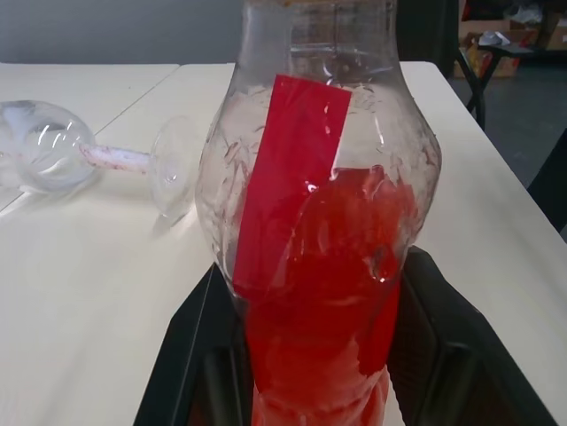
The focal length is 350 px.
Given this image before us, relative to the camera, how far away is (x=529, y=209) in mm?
247

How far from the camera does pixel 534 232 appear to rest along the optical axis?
228 mm

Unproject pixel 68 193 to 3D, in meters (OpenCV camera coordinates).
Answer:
(-0.176, -0.013, 0.282)

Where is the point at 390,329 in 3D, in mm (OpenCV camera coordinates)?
(21, 24, 69)

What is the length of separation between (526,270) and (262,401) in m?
0.197

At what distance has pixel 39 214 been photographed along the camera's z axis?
0.867 feet

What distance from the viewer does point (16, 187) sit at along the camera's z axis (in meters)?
0.290

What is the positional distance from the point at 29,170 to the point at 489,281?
330 millimetres

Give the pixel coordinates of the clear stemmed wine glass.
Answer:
[98,159]

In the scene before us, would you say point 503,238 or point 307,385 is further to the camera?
point 503,238

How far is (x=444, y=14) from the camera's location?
33.33 inches

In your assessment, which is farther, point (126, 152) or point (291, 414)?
point (126, 152)

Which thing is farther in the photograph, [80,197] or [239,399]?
[80,197]

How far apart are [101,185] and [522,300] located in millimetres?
305

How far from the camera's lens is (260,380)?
6.9cm

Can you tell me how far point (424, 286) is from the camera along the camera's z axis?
0.068 metres

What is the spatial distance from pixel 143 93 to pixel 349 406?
497 mm

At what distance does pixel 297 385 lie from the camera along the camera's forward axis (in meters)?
0.068
